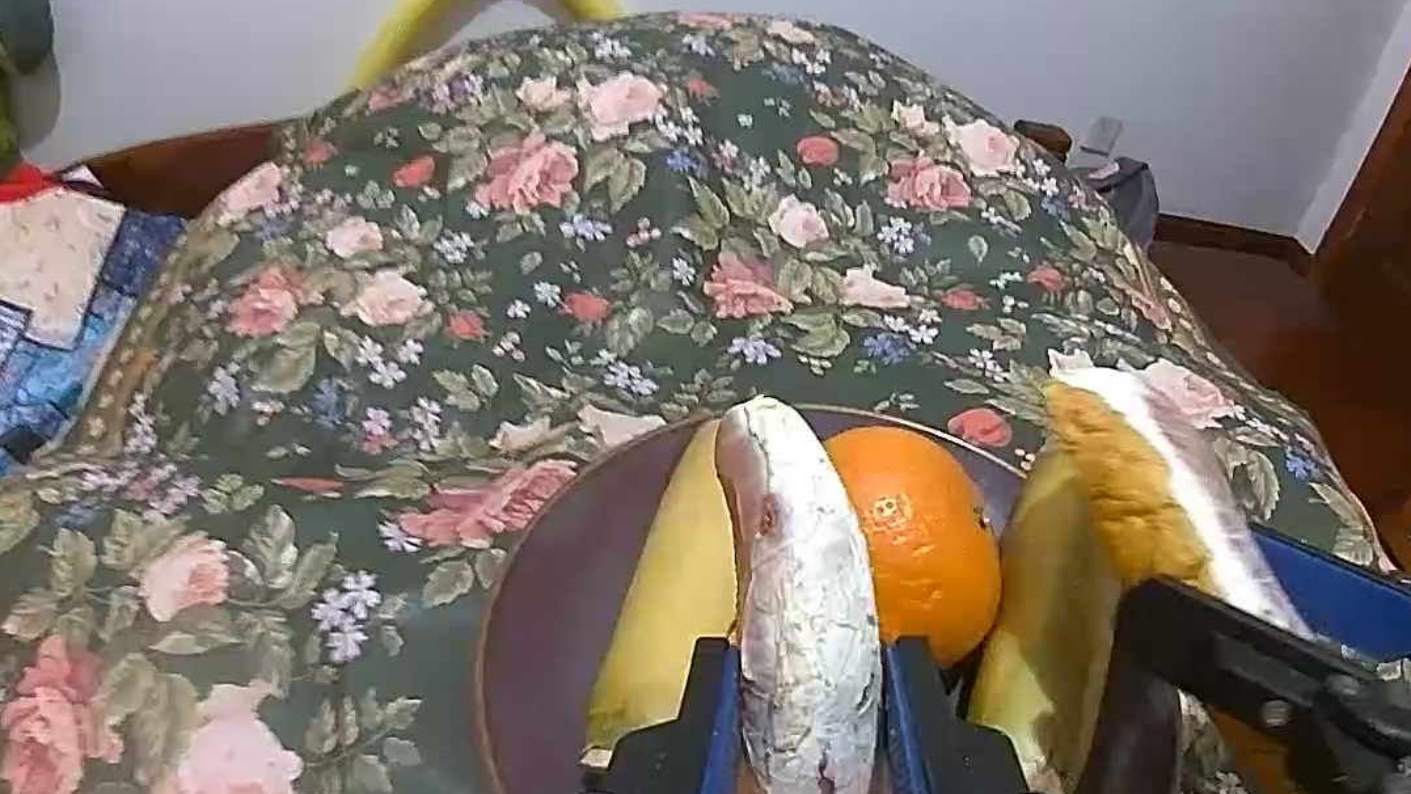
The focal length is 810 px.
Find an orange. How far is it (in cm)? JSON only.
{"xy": [915, 497], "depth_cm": 19.2}
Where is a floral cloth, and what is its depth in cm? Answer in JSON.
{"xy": [172, 668], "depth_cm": 16.3}
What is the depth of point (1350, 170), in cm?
179.1
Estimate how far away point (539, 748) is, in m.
0.180
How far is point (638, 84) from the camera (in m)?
0.467
